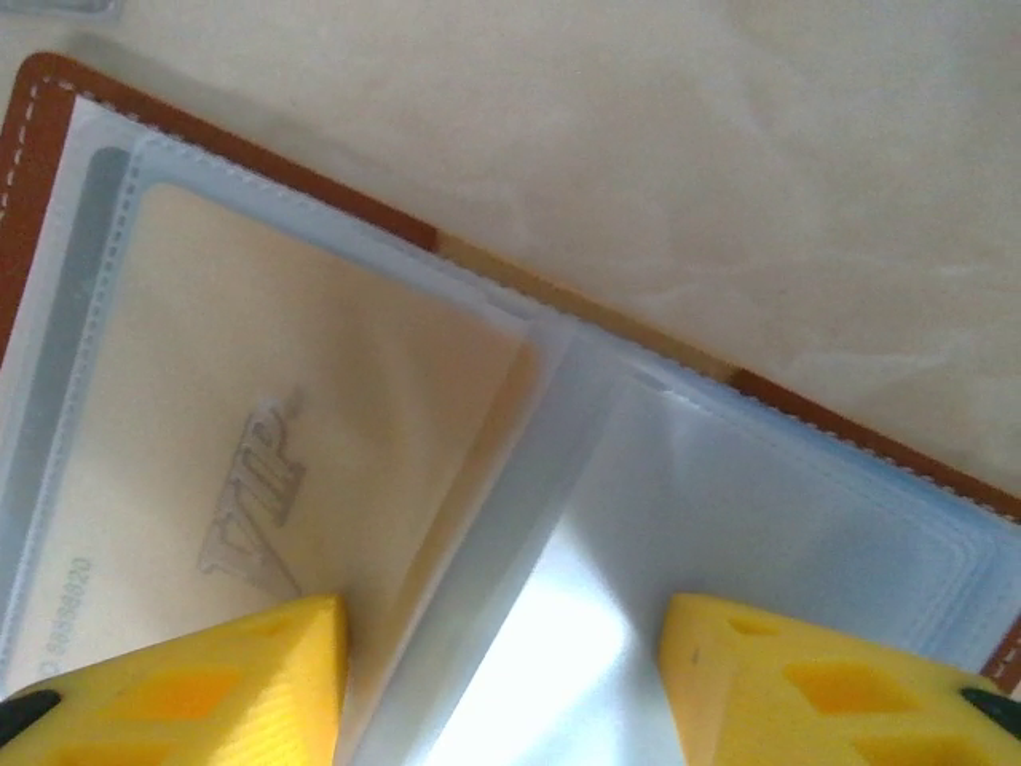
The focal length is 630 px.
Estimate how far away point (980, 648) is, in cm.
8.4
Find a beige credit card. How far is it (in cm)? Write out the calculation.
Location: (289, 402)
Opposite edges: (75, 431), (430, 531)
Apparent size = sqrt((430 - 75)^2 + (531 - 431)^2) = 369 px
Physical size: about 5.1 cm
Distance = focal length * physical size / apparent size = 630 * 5.1 / 369 = 8.7 cm
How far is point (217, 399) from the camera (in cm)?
8.4
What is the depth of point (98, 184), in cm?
8.2
